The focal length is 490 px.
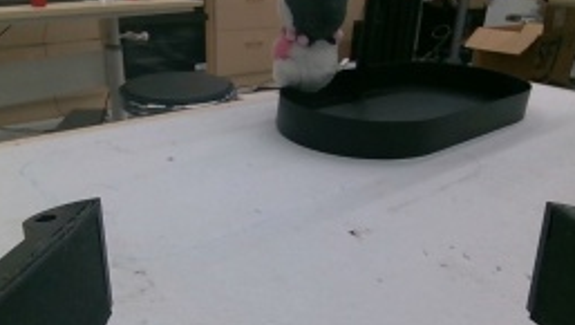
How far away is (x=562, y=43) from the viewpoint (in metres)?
2.388

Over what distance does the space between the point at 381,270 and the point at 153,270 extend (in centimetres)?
11.0

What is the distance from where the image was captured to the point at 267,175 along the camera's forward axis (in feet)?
1.098

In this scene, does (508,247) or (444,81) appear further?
(444,81)

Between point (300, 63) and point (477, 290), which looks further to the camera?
point (300, 63)

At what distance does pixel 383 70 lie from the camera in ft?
1.854

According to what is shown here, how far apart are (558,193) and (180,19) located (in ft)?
8.611

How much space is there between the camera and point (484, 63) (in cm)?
231.9

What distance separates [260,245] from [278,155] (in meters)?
0.129

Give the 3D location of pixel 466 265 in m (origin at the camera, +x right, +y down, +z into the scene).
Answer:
(0.090, 0.052, 0.244)

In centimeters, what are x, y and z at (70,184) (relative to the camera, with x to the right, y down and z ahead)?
(-14.0, 1.5, 30.8)

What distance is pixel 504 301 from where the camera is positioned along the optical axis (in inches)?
8.55

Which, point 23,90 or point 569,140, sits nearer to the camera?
point 569,140

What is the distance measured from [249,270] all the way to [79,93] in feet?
7.014

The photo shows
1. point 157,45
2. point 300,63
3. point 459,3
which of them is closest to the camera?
point 300,63

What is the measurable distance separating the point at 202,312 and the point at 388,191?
16.4cm

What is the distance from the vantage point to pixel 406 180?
34.0 cm

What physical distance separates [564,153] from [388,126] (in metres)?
0.162

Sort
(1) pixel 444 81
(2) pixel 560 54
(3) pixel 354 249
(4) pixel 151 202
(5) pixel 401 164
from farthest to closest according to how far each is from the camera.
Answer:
1. (2) pixel 560 54
2. (1) pixel 444 81
3. (5) pixel 401 164
4. (4) pixel 151 202
5. (3) pixel 354 249

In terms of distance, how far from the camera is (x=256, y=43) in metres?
3.026

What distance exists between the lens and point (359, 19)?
350.3cm

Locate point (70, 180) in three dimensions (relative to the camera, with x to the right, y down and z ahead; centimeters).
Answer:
(-14.3, 1.2, 31.5)

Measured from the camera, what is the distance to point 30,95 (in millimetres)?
1744
